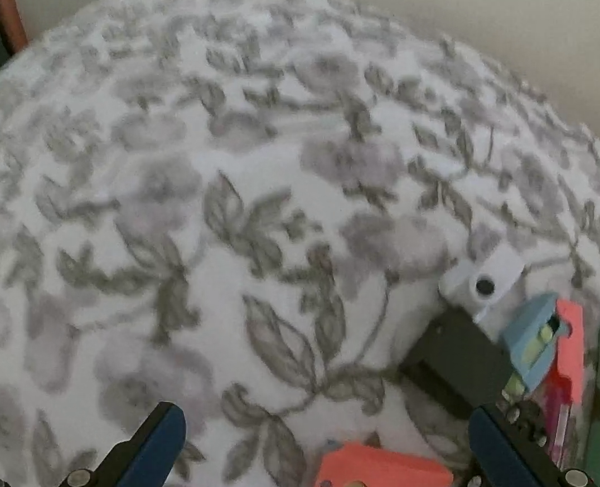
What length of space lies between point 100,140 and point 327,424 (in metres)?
0.27

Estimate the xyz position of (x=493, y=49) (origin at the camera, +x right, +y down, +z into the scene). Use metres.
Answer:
(0.242, -0.274, 0.350)

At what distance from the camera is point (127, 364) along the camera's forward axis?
0.540 feet

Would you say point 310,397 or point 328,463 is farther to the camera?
point 310,397

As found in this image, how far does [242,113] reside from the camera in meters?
0.25

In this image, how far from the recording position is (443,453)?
149 mm

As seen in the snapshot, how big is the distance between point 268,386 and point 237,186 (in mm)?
126

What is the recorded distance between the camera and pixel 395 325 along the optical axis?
0.18m

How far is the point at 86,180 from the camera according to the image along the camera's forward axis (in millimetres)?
222

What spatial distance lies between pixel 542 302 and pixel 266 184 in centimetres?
19.5

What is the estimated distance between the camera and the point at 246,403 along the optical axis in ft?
0.52

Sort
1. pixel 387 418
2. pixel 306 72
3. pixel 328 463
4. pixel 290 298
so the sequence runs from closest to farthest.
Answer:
pixel 328 463
pixel 387 418
pixel 290 298
pixel 306 72

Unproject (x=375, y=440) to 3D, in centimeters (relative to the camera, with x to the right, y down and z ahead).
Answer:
(3.8, 10.1, 15.3)

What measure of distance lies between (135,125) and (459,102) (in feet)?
0.94

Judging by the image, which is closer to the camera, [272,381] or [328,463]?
[328,463]

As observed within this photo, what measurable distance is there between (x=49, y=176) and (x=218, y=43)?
208 mm

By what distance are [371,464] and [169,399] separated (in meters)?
0.11

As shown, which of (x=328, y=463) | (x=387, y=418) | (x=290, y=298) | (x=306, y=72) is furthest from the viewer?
(x=306, y=72)

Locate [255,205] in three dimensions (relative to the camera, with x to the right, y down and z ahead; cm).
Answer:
(-2.8, -2.4, 21.4)

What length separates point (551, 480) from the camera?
50 mm

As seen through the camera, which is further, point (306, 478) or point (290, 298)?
point (290, 298)

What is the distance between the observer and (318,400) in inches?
6.38

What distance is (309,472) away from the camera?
5.67 inches
